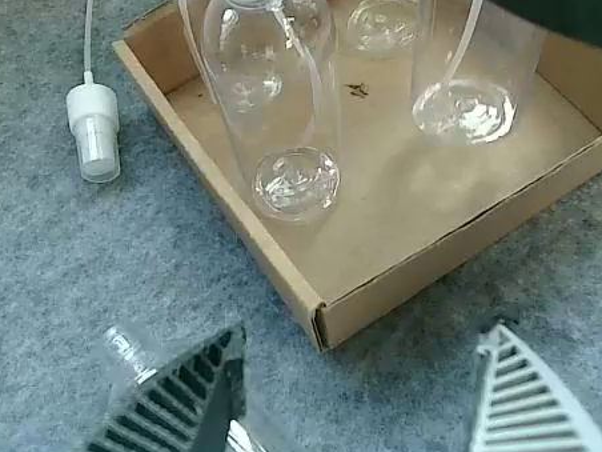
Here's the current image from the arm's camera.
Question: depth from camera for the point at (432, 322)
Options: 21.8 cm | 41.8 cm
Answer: 21.8 cm

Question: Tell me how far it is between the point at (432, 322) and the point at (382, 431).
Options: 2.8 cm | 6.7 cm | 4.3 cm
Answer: 4.3 cm

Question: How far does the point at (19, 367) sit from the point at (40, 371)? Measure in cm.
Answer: 0.9 cm.

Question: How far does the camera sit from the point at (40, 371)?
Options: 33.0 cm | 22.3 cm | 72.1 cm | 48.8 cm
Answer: 22.3 cm

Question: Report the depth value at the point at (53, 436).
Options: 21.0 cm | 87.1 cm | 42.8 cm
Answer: 21.0 cm

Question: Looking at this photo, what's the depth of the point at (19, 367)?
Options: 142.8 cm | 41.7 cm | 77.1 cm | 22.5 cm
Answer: 22.5 cm

